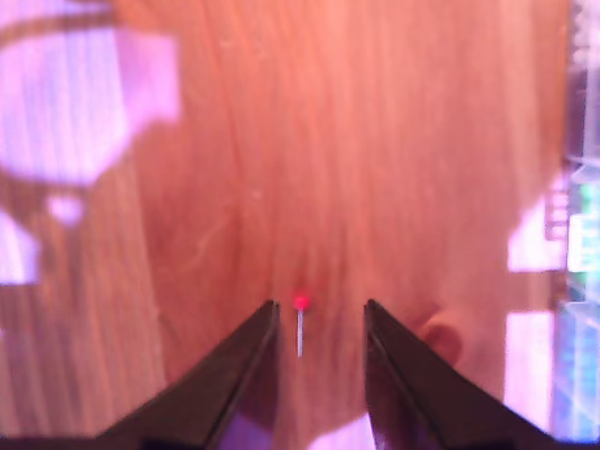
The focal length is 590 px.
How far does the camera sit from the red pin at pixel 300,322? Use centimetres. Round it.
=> 14 cm
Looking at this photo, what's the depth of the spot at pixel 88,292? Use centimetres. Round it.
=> 14 cm
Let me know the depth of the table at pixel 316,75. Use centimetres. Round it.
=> 13 cm
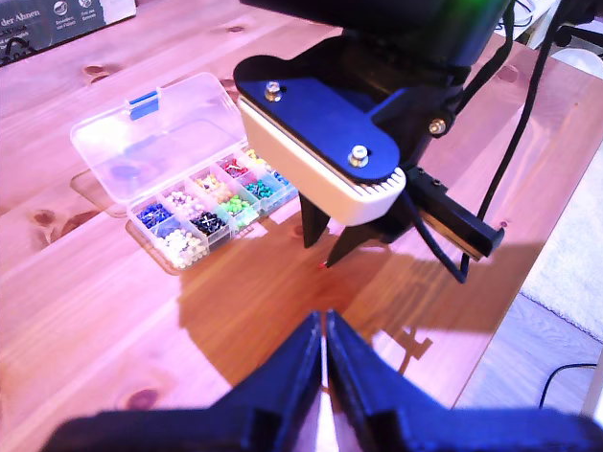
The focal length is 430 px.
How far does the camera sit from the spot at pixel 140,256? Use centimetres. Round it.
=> 31 cm
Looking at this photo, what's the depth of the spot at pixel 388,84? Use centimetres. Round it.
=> 18 cm
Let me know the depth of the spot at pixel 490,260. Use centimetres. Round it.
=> 33 cm
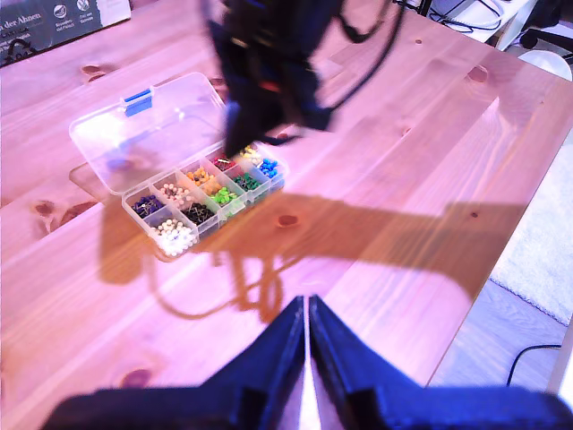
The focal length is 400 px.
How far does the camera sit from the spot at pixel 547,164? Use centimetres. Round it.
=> 42 cm
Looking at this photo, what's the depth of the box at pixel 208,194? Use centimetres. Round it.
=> 33 cm
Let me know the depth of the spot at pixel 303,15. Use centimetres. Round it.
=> 21 cm
